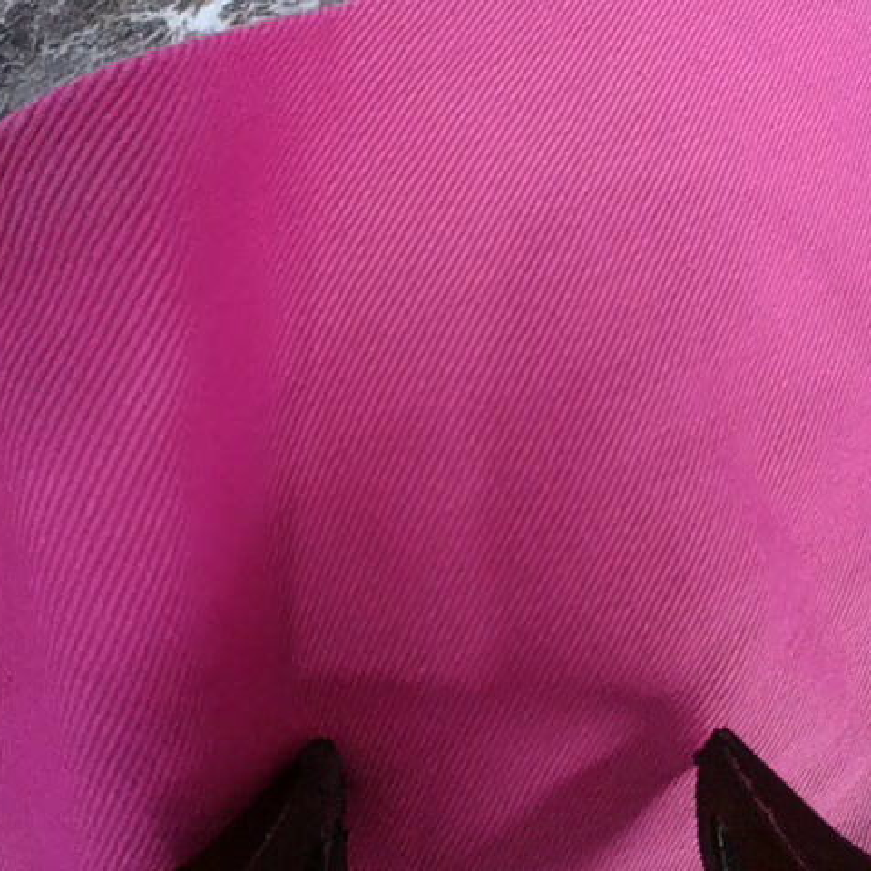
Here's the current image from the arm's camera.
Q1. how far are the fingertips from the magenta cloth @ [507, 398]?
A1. around 6.1 cm

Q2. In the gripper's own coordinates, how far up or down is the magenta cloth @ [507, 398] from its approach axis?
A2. up by 5.3 cm

